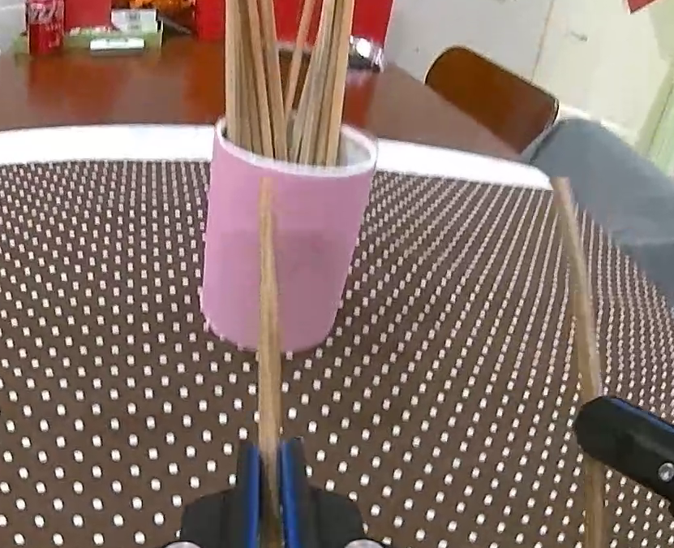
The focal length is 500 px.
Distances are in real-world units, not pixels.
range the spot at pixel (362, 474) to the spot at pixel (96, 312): 16.8 centimetres
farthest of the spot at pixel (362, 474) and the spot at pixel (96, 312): the spot at pixel (96, 312)
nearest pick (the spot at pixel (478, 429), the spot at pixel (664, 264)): the spot at pixel (478, 429)
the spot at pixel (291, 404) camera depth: 23.9 centimetres
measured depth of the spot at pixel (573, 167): 71.2 centimetres
